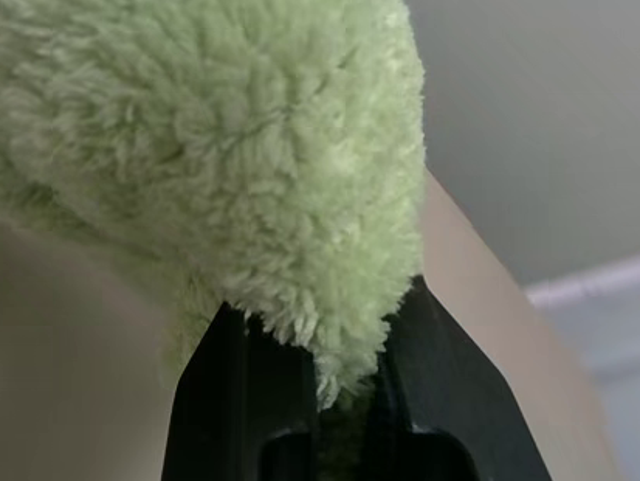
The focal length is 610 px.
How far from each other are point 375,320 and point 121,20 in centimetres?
4.0

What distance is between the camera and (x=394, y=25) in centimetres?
6.6

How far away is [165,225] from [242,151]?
0.01 m

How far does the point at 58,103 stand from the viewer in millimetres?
59

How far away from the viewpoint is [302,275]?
6.4 centimetres

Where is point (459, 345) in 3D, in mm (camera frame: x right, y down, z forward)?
(15, 11, 68)

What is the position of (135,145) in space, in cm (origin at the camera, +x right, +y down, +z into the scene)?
(-1.9, -1.0, 6.1)

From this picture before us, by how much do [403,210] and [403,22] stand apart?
0.068 feet

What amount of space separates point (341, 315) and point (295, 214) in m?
0.01

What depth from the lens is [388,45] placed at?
0.211ft

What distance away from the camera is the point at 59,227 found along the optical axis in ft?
0.25

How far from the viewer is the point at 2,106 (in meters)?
0.06

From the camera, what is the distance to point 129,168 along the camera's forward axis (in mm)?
63

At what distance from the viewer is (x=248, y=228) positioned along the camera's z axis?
63 millimetres

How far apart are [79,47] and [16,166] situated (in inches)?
0.71

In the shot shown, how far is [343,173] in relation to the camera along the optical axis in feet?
0.21

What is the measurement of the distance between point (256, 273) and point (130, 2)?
0.099 ft

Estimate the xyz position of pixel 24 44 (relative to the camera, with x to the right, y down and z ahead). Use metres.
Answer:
(-0.030, -0.020, 0.058)
